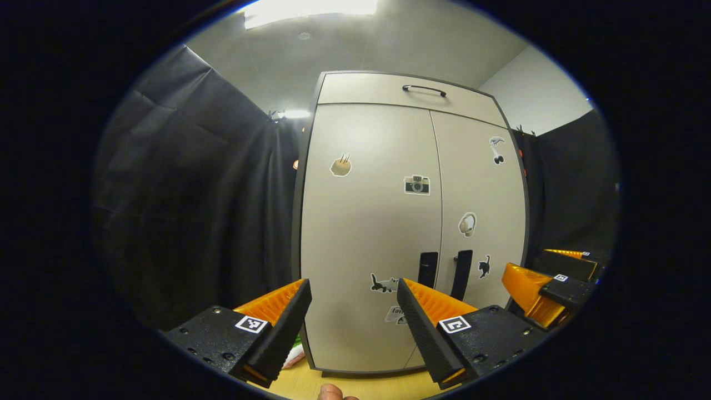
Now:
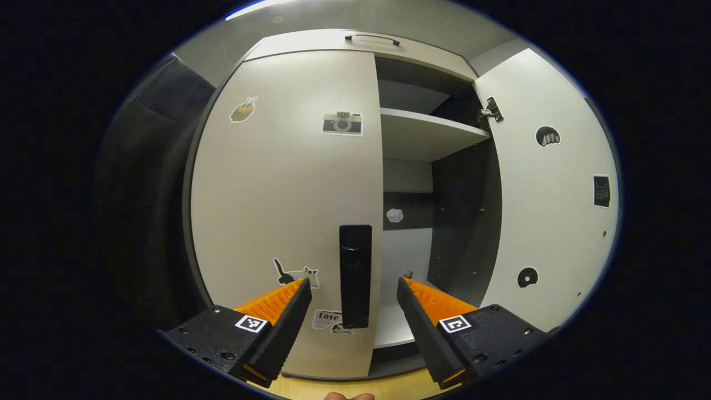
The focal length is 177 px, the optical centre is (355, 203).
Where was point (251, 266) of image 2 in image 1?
[351, 279]
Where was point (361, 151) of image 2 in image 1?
[430, 206]
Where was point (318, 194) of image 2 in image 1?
[403, 232]
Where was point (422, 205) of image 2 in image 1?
hidden
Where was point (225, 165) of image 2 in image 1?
[334, 210]
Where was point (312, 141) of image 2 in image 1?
[399, 198]
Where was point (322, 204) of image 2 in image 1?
[405, 239]
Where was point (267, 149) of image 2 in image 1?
[367, 201]
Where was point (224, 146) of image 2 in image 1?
[331, 196]
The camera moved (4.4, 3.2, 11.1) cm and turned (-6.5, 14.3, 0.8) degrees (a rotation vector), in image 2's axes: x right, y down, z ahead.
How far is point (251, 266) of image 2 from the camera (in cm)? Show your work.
In image 1: (351, 279)
Lens distortion: too large to triangulate
Estimated depth ≈ 16.7 cm
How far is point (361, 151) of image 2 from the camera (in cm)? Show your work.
In image 1: (430, 206)
Lens distortion: too large to triangulate
Estimated depth ≈ 18.7 cm
